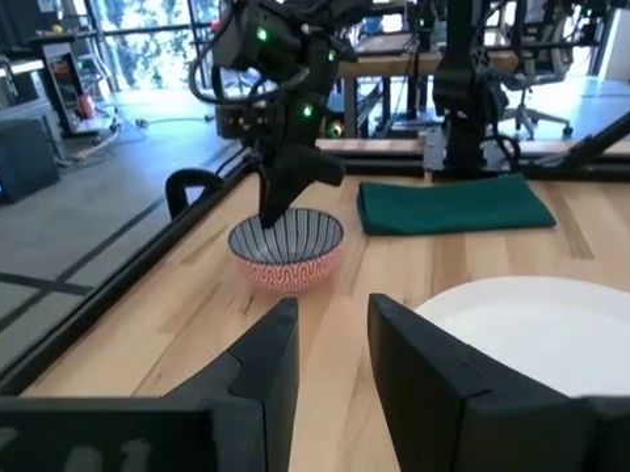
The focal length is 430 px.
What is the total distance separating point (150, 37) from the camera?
422.3 cm

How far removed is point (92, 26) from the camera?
12.917ft

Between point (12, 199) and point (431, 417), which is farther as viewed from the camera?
point (12, 199)

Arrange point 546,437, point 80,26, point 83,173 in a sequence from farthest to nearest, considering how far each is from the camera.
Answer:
point 80,26
point 83,173
point 546,437

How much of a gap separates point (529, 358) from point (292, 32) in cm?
36.0

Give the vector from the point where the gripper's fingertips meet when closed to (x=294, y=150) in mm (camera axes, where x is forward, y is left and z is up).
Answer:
(309, 25, 105)

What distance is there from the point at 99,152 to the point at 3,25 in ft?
3.840

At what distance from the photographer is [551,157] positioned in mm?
660

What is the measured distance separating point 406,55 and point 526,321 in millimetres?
1723

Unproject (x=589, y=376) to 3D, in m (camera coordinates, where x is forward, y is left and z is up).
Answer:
(0.333, -0.210, -0.108)

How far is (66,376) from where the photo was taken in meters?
0.357

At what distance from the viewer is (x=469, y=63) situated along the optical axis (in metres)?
0.592

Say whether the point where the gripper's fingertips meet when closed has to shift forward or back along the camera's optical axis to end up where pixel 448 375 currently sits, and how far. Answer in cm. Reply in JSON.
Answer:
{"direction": "back", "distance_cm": 4.4}

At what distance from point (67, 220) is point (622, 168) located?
269.0 centimetres

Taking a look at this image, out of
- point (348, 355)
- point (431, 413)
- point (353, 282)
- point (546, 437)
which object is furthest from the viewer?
point (353, 282)

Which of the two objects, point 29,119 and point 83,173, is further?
point 83,173

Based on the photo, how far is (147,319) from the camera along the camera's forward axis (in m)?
0.421

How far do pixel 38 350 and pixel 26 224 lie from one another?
2583 millimetres

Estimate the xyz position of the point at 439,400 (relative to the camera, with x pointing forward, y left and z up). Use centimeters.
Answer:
(6.6, -1.9, -2.5)

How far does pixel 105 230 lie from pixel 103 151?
5.296ft

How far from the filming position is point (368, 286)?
45.2 cm

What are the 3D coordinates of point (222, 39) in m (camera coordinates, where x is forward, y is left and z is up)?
(0.415, 0.092, 0.193)

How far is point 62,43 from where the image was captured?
3426 millimetres

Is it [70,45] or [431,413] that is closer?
[431,413]

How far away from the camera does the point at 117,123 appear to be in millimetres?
3877

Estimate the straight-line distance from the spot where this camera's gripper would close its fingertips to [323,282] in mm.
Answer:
353

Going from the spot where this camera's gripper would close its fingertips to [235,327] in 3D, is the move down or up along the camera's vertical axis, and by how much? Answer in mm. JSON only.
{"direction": "down", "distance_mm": 68}
